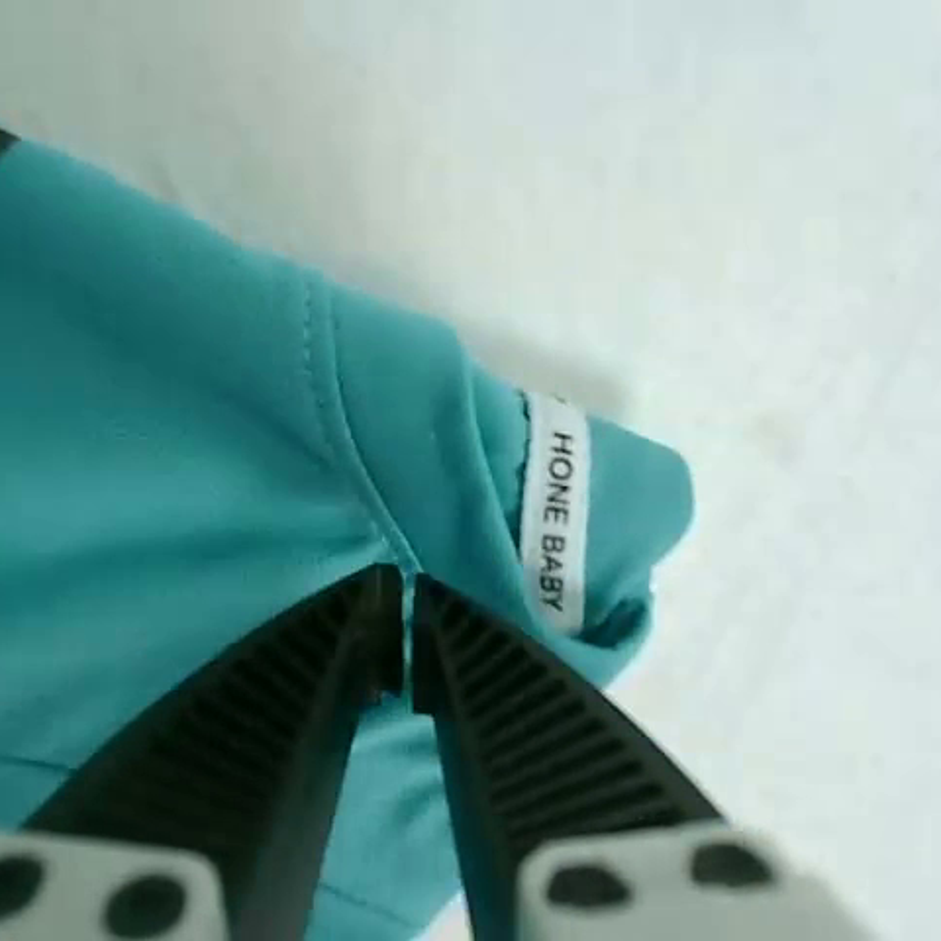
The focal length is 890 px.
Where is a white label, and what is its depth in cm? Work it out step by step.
Position in the image: (551, 514)
Edge pixels: (522, 514), (589, 517)
Size in pixels = √((589 − 522)² + (517 − 514)²) = 67 px
Physical size ≈ 1.1 cm
Depth = focal length × physical size ÷ size in pixels = 890 × 1.1 ÷ 67 = 14.6 cm
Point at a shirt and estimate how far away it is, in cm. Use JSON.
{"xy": [99, 451], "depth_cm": 14.3}
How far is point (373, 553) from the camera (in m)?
0.148
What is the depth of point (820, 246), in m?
0.159
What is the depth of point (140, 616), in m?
0.148
